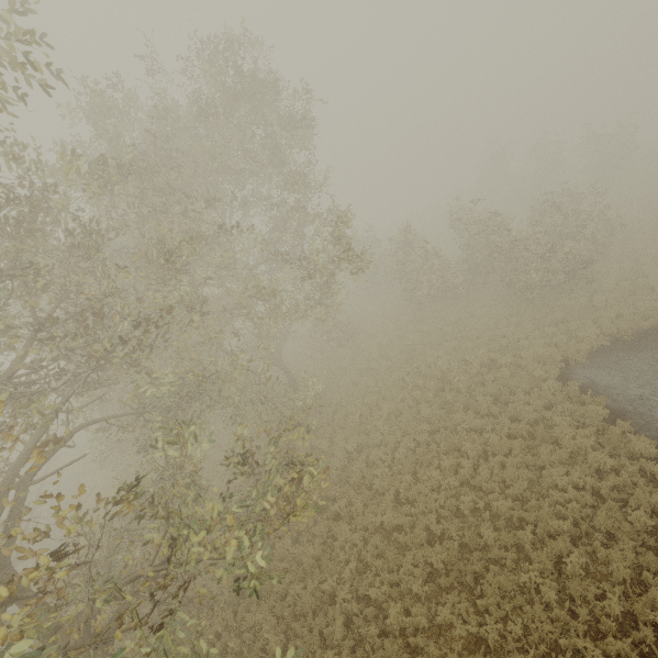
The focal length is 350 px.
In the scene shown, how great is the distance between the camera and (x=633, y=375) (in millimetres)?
13873

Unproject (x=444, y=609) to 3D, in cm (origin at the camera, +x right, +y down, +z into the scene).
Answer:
(300, 726, 910)

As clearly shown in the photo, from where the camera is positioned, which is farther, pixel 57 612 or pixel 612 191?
pixel 612 191

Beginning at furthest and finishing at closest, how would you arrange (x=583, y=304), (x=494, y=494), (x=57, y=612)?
(x=583, y=304) → (x=494, y=494) → (x=57, y=612)

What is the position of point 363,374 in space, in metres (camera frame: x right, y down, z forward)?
(1.99, 2.60, 20.33)

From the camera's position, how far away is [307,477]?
399 inches

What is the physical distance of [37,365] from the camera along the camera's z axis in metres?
7.58

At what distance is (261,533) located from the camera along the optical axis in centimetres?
695

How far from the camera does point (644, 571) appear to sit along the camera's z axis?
8.38 m

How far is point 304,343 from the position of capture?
26.4 metres

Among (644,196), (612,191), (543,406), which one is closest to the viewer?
(543,406)

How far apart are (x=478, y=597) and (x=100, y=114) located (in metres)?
19.6

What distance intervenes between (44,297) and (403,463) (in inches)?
693

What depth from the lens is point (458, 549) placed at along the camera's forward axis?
34.7 ft

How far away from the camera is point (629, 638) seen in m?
7.57

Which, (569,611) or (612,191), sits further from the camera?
(612,191)

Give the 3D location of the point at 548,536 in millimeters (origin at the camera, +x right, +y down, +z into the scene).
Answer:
(6309, 5951, 10033)

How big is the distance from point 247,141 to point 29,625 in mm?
15109

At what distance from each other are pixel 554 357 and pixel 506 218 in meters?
13.2

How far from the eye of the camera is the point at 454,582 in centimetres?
972

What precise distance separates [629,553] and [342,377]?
1439cm

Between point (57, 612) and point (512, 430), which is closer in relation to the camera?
point (57, 612)
